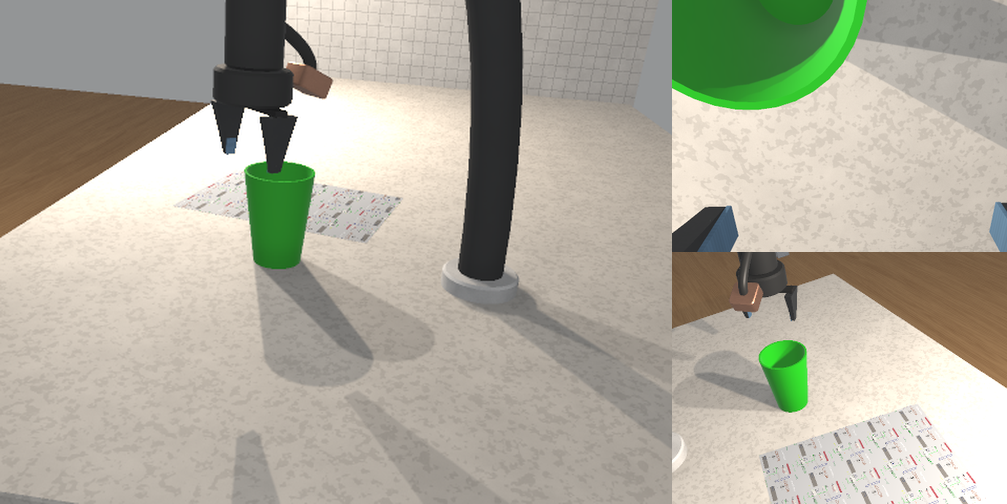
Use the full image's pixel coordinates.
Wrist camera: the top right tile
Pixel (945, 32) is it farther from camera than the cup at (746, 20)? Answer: Yep.
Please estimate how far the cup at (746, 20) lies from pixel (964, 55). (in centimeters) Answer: They're about 14.8 centimeters apart.
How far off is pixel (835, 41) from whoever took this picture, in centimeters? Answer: 11.4 centimeters or so.
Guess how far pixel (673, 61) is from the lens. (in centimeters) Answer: The depth is 11.1 centimeters.
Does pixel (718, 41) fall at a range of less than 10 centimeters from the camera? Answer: Nope.
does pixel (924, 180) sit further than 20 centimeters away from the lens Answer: Yep.
